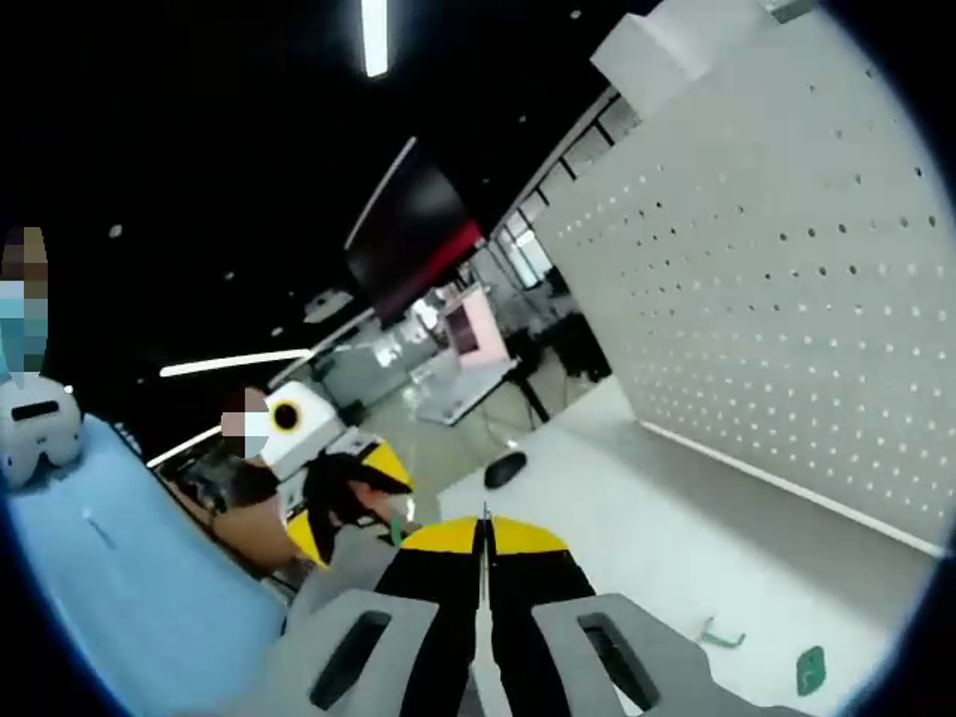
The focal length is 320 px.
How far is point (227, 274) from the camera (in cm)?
226.7
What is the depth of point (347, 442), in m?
0.238
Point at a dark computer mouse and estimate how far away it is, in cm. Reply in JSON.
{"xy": [499, 474], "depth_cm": 57.6}
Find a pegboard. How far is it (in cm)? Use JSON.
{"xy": [732, 298], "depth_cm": 19.5}
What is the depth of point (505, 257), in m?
5.533
